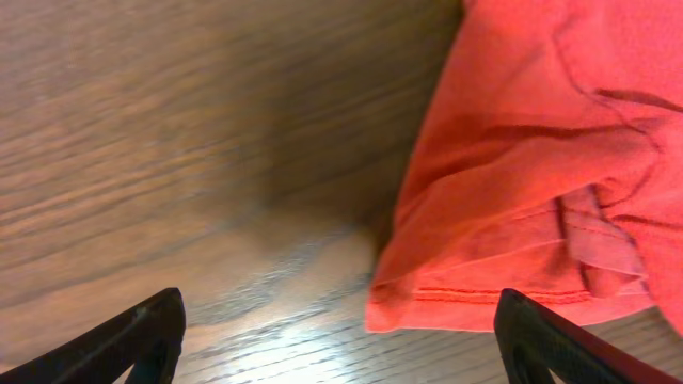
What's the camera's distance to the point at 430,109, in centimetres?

~14.9 cm

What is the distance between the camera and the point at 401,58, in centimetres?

~15.3 cm

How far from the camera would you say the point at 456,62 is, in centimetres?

~14.7 cm

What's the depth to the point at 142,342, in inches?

~3.0 in

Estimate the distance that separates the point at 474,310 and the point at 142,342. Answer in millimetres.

~124 mm

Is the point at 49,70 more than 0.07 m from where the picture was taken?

yes

